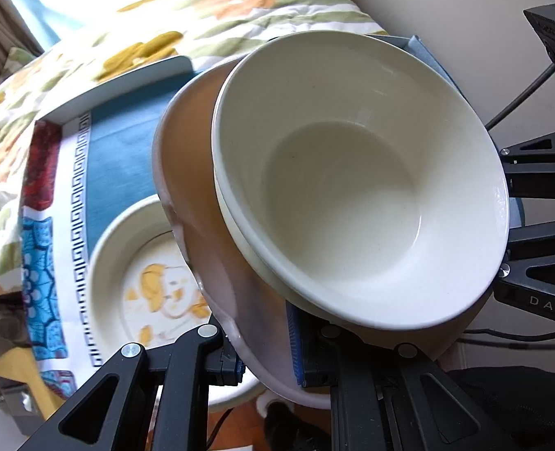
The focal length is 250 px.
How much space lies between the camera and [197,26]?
0.599 meters

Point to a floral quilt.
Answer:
(3, 153)

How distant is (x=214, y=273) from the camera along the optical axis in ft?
0.280

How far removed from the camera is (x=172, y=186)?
87mm

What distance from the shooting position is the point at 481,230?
0.077 meters

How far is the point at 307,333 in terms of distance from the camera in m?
0.080

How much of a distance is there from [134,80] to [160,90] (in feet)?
0.145

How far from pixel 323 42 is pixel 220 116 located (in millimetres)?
63

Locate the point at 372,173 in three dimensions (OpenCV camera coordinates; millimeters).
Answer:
(49, -26, 122)

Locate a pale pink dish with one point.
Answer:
[188,165]

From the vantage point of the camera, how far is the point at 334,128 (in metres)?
0.124

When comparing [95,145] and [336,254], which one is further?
[95,145]

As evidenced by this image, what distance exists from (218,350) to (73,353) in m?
0.272

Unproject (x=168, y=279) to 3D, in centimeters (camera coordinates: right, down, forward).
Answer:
(-9.9, 4.9, 21.1)

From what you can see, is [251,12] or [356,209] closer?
[356,209]

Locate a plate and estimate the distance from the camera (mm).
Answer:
(139, 272), 209 mm

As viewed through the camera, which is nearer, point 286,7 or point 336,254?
point 336,254

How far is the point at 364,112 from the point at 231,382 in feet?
0.445

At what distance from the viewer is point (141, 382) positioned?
5.9 centimetres

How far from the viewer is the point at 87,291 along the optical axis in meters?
0.177
